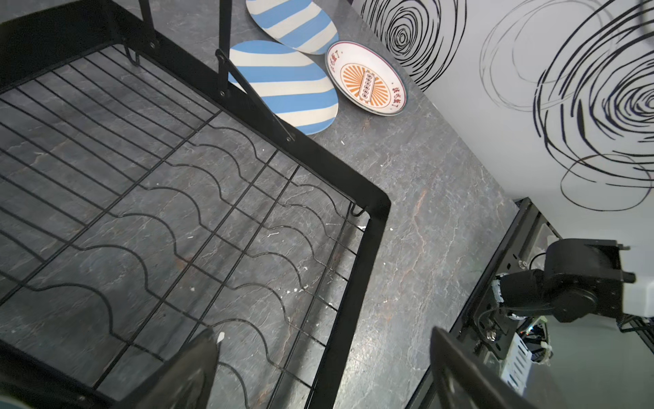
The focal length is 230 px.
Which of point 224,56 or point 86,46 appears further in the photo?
point 86,46

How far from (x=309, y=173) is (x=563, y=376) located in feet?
1.686

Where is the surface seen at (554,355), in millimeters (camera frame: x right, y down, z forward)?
(384, 234, 380)

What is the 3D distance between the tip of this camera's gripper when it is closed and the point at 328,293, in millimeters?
195

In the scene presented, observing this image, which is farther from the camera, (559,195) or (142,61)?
(559,195)

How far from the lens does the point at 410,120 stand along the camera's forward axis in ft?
1.712

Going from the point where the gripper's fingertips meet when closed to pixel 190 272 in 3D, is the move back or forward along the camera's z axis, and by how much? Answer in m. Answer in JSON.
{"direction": "forward", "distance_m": 0.140}

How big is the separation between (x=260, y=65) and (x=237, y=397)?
0.433 meters

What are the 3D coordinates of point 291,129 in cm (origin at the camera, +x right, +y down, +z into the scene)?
(-4.2, -8.8, 28.1)

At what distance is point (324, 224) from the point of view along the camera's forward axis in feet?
1.042

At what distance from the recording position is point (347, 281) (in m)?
0.299

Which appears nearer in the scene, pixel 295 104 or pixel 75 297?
pixel 75 297

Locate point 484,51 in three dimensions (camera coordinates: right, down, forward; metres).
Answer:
(0.368, -0.334, 0.527)

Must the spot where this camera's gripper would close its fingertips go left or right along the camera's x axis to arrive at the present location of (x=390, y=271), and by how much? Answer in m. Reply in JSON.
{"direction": "right", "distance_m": 0.096}

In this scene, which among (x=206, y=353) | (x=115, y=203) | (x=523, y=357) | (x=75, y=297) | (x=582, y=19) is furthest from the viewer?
(x=582, y=19)

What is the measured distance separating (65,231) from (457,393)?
1.046 ft

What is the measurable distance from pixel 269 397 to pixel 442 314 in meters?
0.258

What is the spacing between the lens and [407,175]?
43.7cm

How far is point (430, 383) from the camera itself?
288 millimetres

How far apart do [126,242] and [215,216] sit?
83 millimetres

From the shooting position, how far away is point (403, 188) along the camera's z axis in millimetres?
417

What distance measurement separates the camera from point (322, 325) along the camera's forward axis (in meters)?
0.266

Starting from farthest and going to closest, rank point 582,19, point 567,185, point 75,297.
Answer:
1. point 567,185
2. point 582,19
3. point 75,297

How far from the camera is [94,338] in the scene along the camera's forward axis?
19.3 centimetres

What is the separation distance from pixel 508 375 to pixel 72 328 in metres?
0.516

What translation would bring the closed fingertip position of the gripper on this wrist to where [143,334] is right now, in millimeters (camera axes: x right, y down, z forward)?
(-164, 58, 110)

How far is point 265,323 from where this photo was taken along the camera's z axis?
0.244 metres
